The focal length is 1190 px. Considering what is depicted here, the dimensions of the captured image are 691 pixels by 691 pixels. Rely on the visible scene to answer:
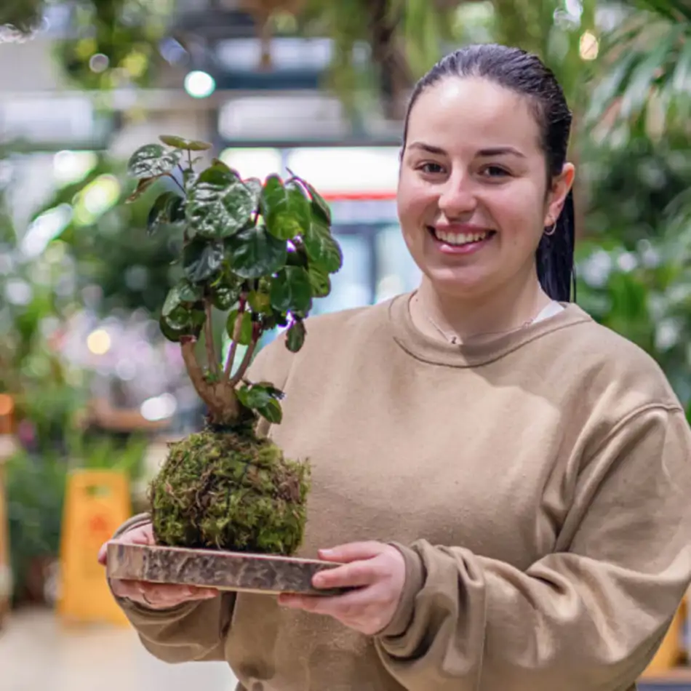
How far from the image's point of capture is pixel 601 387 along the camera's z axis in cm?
156

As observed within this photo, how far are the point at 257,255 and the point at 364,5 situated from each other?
172 inches

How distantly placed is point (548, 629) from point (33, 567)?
592 cm

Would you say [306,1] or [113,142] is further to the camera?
[113,142]

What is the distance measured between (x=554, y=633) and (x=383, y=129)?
10.4 metres

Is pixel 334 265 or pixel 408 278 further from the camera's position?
pixel 408 278

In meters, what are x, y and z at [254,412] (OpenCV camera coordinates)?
(-0.12, 0.09, 1.57)

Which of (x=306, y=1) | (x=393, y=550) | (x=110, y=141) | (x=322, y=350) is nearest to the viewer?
(x=393, y=550)

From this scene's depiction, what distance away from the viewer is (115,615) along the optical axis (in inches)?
251

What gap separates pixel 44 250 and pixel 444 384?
6.57 metres

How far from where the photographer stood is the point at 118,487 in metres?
6.27

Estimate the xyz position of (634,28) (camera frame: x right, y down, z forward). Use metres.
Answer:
(0.83, -0.91, 3.40)

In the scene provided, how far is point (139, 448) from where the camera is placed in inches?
279

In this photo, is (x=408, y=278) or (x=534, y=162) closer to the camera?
(x=534, y=162)

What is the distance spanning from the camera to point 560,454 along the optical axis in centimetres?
152

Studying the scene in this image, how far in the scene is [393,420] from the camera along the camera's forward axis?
161cm

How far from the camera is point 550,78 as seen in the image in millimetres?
1626

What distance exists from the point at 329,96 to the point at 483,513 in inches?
337

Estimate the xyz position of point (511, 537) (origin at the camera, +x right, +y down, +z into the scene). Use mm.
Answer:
(209, 241, 1496)

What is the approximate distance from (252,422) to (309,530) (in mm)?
174

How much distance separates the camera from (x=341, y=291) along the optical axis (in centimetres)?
1090

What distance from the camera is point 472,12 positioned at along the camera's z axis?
6719 millimetres

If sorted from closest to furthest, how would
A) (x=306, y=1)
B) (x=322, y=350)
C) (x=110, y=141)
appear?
(x=322, y=350) < (x=306, y=1) < (x=110, y=141)
